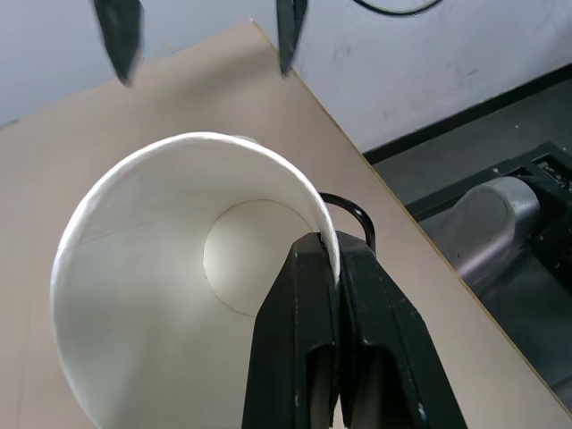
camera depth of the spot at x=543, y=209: 41 centimeters
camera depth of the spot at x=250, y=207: 14 centimeters
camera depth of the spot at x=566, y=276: 38 centimeters
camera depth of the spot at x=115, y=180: 7 centimeters
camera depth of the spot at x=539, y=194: 42 centimeters
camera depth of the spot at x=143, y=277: 11 centimeters
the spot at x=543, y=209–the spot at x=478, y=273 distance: 11 centimeters
